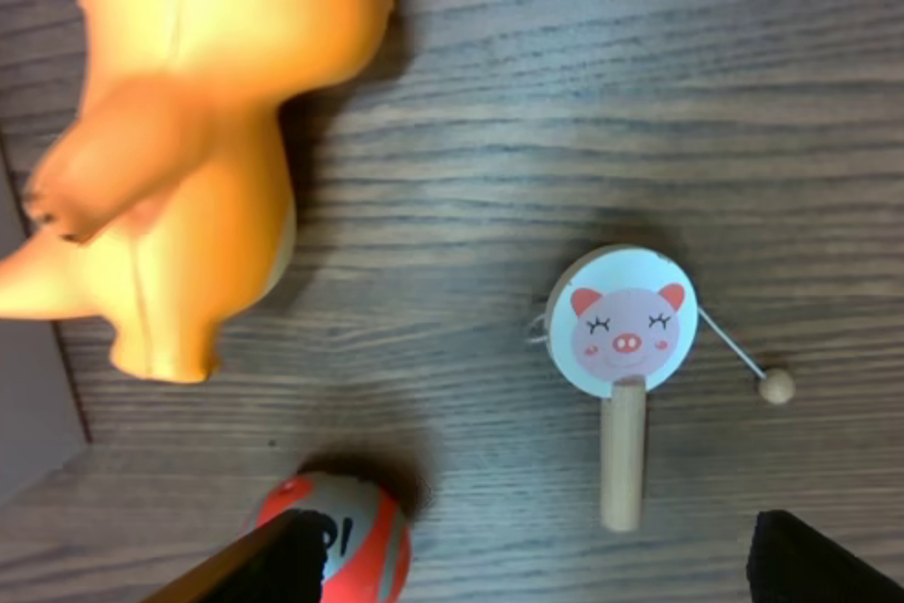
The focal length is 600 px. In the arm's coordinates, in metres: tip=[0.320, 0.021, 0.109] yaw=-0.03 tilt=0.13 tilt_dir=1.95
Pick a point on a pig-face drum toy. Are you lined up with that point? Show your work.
Pig-face drum toy: pixel (624, 305)
Going straight down, the gripper lands at: (544, 347)
Gap right in the image ≈ 0.024 m
Gap up in the image ≈ 0.014 m
Image right, in the arm's axes = (cos(yaw), sin(yaw)) = (cos(-0.03), sin(-0.03)) = (1.000, -0.030)
Image up, in the arm's axes = (-sin(yaw), cos(yaw)) = (0.030, 1.000)
Move = gap right × image right + gap up × image up = 0.024 × (1.000, -0.030) + 0.014 × (0.030, 1.000) = (0.024, 0.013) m
Goal = tip + move = (0.320, 0.021) + (0.024, 0.013) = (0.344, 0.034) m
Distance to move = √(0.024² + 0.013²) = 0.027 m
Lined up (within 0.02 m)? 0.027 ≥ 0.02, so no
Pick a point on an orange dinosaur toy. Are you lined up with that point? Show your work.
Orange dinosaur toy: pixel (158, 202)
Going straight down, the gripper lands at: (544, 347)
Gap right in the image ≈ -0.091 m
Gap up in the image ≈ 0.048 m
Image right, in the arm's axes = (cos(yaw), sin(yaw)) = (cos(-0.03), sin(-0.03)) = (1.000, -0.030)
Image up, in the arm's axes = (-sin(yaw), cos(yaw)) = (0.030, 1.000)
Move = gap right × image right + gap up × image up = -0.091 × (1.000, -0.030) + 0.048 × (0.030, 1.000) = (-0.090, 0.051) m
Goal = tip + move = (0.320, 0.021) + (-0.090, 0.051) = (0.230, 0.072) m
Distance to move = √((-0.090)² + 0.051²) = 0.103 m
Lined up (within 0.02 m)? 0.103 ≥ 0.02, so no
